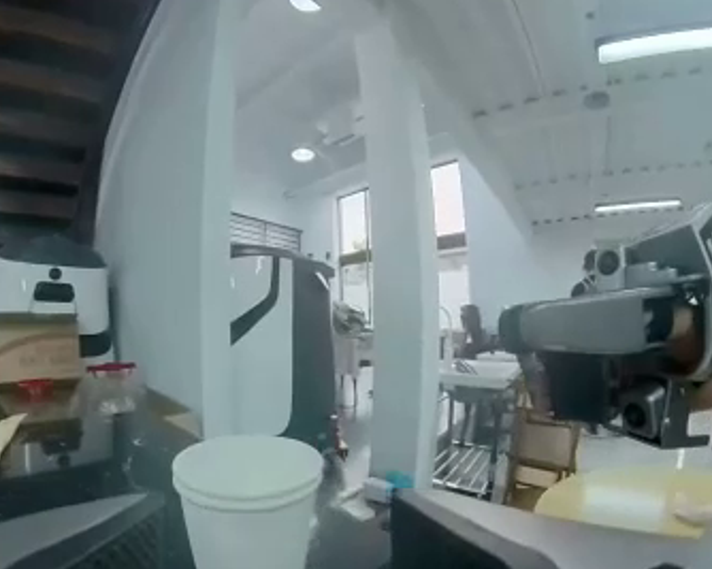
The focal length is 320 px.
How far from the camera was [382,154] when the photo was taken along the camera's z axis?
153.2cm

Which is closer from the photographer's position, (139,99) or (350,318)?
(139,99)

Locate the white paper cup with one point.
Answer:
[248,523]

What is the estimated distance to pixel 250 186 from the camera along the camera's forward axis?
749.6 cm

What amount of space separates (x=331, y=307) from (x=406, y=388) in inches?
20.42

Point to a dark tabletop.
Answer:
(354,550)

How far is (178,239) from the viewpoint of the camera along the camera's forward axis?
0.899 metres

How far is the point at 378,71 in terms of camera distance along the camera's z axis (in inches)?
62.44

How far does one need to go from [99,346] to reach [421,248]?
1425mm

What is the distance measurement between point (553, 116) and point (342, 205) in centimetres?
602.3

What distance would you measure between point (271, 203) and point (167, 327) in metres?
7.601

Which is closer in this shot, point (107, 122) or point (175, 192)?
point (175, 192)

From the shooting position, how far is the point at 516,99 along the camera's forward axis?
103.22 inches

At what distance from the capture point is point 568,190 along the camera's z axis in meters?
4.381

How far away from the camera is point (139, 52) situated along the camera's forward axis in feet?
4.083

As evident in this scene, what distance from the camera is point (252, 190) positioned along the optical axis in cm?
754.9

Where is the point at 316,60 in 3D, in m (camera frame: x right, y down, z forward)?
(-0.449, -3.330, 4.387)

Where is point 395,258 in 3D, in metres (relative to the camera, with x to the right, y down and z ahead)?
(0.173, -0.113, 1.445)
